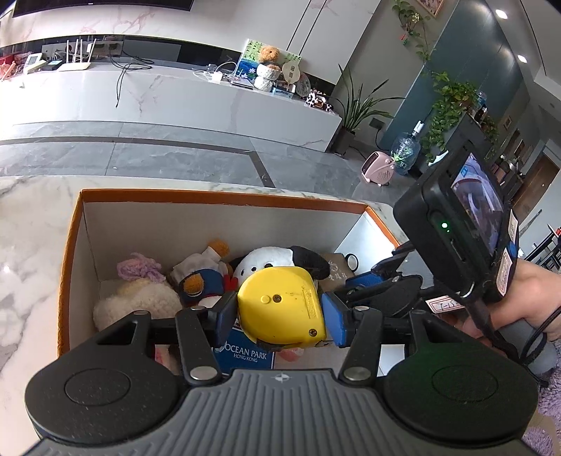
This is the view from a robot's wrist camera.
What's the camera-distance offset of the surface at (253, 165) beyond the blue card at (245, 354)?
1.187 metres
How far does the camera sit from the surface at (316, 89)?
1.684 metres
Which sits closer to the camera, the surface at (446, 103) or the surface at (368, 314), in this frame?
The surface at (368, 314)
